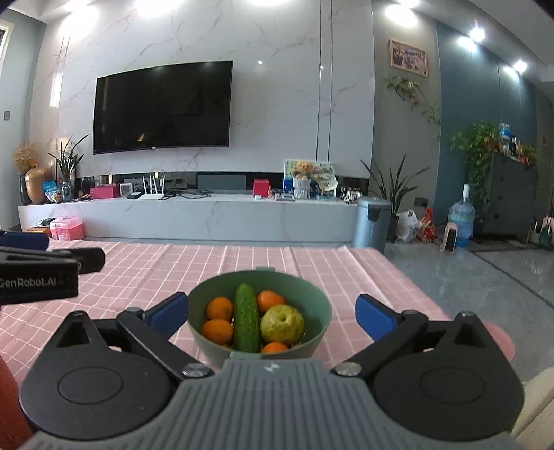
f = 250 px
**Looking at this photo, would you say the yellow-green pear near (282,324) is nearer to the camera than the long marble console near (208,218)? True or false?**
true

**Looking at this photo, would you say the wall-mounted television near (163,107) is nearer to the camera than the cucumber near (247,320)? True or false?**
false

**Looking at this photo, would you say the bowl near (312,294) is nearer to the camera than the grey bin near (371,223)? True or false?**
true

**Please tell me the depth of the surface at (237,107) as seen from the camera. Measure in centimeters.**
It's roughly 183.9 cm from the lens.

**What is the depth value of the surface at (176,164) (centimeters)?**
It's about 196.2 cm away.

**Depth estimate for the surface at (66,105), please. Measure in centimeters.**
It's 165.7 cm away.

